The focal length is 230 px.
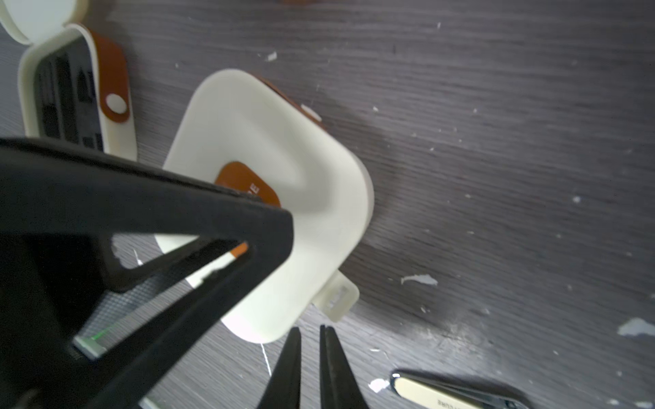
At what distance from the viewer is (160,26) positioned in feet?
0.492

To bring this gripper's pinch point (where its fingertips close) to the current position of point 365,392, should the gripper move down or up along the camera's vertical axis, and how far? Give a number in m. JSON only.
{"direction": "down", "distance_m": 0.046}

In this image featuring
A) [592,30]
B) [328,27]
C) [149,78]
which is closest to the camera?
[592,30]

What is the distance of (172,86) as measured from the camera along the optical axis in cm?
15.2

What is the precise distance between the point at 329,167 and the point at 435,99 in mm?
56

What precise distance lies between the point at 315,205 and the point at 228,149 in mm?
50

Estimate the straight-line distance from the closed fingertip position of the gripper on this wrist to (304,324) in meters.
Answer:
0.044

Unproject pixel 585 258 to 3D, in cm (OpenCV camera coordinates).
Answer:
(10.3, 1.9, 8.8)

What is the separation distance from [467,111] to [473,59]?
19 millimetres

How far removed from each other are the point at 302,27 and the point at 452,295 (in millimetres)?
143

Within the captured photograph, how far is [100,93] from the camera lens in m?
0.151

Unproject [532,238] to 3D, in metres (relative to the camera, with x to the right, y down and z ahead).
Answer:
(0.087, 0.013, 0.093)

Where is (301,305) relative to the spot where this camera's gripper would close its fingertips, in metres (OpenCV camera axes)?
(-0.009, -0.008, 0.008)

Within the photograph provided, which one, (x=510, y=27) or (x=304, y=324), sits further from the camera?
(x=304, y=324)

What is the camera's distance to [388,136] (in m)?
0.108

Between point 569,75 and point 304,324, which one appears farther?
point 304,324

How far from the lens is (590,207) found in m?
0.086

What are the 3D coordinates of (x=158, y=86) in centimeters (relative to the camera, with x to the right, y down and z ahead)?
(-10.9, -7.5, 15.6)

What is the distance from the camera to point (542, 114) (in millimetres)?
88

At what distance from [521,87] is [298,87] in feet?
0.317

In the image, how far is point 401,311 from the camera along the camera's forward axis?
0.115 m

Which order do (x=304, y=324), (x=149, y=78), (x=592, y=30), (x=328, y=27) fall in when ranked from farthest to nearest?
(x=149, y=78) > (x=304, y=324) > (x=328, y=27) > (x=592, y=30)

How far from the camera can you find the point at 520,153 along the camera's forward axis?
3.61 inches

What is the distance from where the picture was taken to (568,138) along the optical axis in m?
0.086

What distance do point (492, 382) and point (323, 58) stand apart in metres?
0.163

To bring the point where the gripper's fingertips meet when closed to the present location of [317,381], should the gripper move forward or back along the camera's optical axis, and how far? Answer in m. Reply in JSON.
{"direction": "back", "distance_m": 0.030}

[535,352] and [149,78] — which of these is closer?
[535,352]
